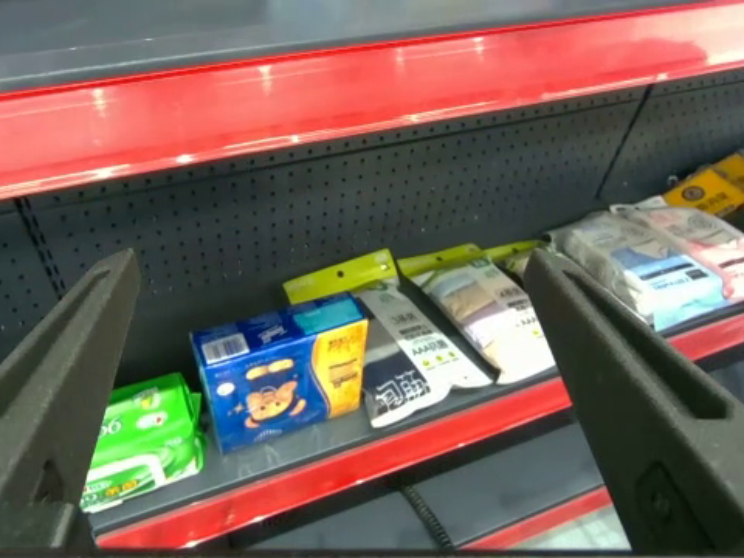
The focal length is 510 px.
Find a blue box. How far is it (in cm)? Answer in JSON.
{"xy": [273, 365], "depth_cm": 46.4}
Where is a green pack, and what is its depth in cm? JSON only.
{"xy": [146, 442], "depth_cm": 44.3}
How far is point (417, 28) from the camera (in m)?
0.24
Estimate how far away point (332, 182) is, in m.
0.63
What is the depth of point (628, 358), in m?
0.09
